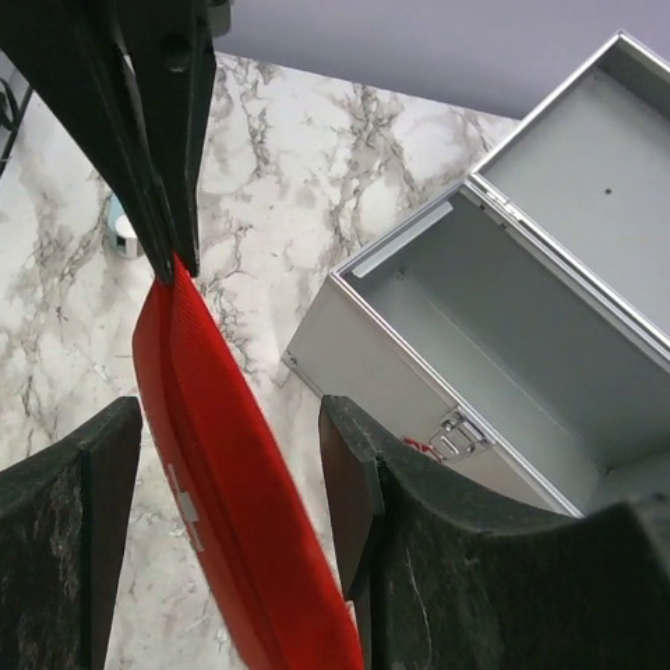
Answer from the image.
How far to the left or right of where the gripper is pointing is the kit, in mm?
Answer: right by 221
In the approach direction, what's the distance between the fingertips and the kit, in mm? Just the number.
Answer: 204
